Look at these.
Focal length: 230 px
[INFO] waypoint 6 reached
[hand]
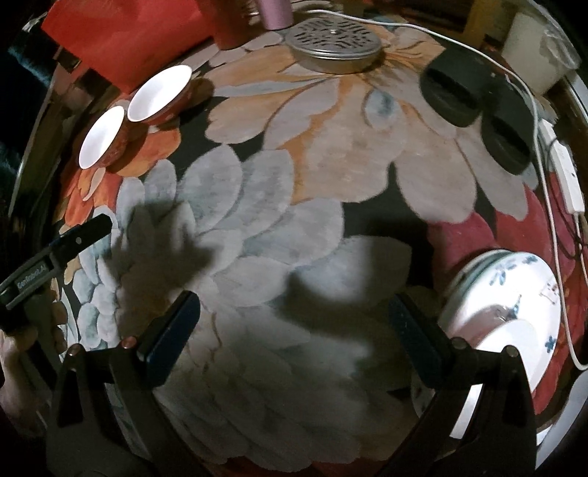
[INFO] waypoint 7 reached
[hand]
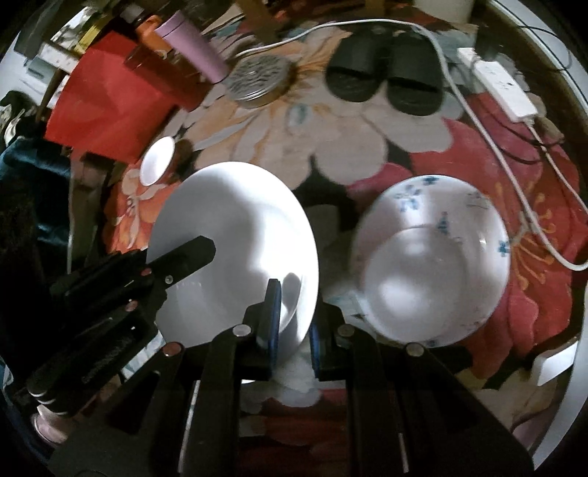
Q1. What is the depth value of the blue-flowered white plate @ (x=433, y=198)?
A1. Approx. 21.9 cm

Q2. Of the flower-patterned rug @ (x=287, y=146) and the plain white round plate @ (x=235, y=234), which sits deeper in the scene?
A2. The flower-patterned rug

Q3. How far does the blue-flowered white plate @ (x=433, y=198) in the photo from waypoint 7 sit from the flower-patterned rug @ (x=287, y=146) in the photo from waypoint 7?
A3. Approx. 23.1 cm

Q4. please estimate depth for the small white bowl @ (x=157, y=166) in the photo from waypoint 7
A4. Approx. 42.8 cm

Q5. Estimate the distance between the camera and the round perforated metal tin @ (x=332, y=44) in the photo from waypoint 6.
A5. Approx. 21.6 cm

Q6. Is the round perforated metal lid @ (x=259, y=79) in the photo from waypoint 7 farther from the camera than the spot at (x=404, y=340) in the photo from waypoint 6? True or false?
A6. True

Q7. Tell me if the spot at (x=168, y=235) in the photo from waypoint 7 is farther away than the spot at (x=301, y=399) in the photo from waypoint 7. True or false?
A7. False

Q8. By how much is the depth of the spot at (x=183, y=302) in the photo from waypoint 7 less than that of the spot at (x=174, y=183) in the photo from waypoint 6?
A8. 11.1 cm

